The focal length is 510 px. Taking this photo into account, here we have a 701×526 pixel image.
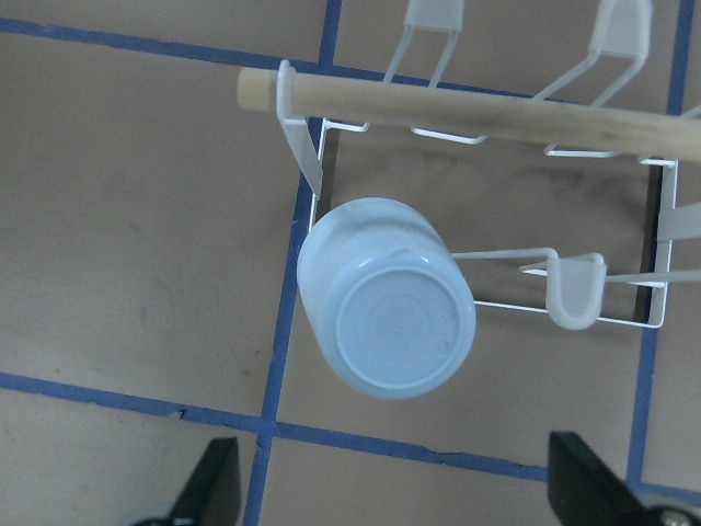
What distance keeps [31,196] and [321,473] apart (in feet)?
0.882

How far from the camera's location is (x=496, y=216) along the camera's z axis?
33.7cm

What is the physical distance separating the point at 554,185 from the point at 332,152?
149 millimetres

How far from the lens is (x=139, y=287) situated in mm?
339

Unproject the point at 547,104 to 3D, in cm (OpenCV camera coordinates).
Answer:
(6.2, -5.1, 16.3)

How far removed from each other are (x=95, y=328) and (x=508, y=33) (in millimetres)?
340

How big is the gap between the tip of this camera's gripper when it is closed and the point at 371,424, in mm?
179

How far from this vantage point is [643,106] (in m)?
0.339

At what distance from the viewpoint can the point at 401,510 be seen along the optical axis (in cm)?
32.9

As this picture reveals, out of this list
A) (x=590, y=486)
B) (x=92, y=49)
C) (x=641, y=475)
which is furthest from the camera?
(x=92, y=49)

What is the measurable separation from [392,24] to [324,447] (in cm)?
28.6

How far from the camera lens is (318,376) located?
0.334 meters

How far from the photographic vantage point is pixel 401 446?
13.02 inches

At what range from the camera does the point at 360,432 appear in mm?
332

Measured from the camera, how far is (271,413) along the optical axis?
0.334 meters

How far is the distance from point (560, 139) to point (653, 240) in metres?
0.215

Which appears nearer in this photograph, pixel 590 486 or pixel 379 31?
pixel 590 486

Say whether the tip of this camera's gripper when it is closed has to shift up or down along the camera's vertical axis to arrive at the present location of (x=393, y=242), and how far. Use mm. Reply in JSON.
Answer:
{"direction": "up", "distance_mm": 65}

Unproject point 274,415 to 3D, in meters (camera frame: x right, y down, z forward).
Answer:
(-0.051, 0.100, 0.334)

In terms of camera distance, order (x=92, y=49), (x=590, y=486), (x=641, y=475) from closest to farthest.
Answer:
1. (x=590, y=486)
2. (x=641, y=475)
3. (x=92, y=49)

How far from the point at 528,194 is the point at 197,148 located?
0.223 metres

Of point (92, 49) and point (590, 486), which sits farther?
point (92, 49)

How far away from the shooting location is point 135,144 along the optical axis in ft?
1.129

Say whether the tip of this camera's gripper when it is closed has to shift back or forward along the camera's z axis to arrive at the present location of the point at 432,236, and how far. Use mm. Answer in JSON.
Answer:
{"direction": "forward", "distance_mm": 45}

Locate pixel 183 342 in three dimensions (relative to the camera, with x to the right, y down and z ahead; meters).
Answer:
(-0.112, 0.052, 0.337)

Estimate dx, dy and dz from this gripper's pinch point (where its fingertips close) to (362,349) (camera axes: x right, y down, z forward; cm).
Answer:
(-0.9, -2.8, 1.8)
